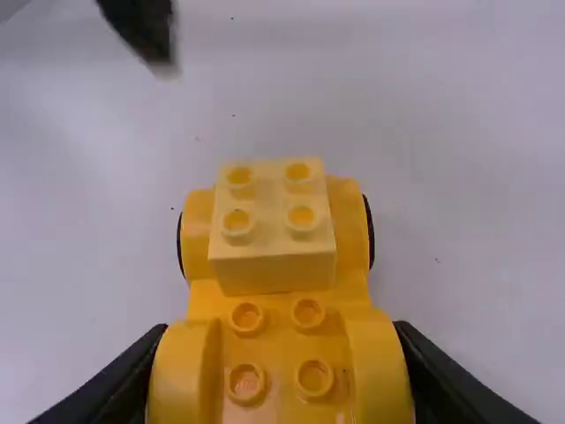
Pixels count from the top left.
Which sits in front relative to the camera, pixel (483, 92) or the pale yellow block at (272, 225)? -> pale yellow block at (272, 225)
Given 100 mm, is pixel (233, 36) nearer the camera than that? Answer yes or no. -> no
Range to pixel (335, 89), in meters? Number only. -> 0.201
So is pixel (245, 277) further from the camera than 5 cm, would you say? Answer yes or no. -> yes
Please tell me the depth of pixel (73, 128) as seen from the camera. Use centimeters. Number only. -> 20.1
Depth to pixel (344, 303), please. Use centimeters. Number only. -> 8.2
